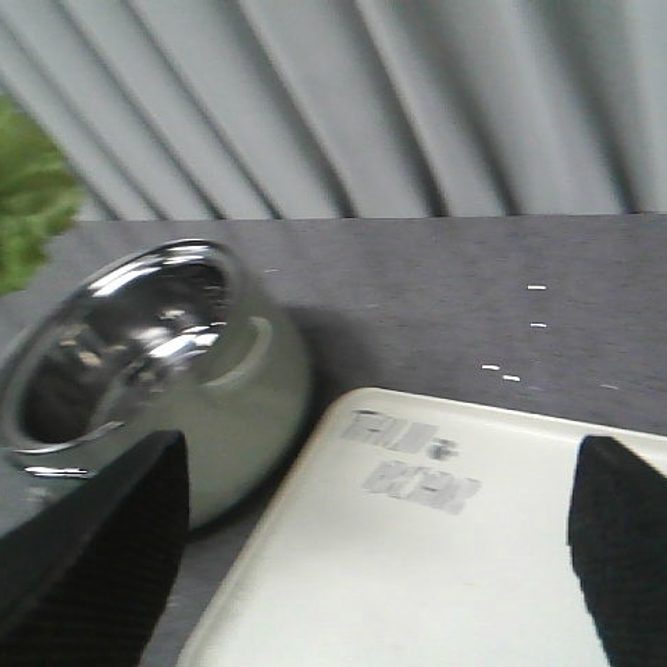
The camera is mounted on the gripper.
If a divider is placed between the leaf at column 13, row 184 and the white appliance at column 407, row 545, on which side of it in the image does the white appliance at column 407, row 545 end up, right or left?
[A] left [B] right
B
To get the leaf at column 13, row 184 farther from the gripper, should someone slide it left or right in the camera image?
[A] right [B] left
B
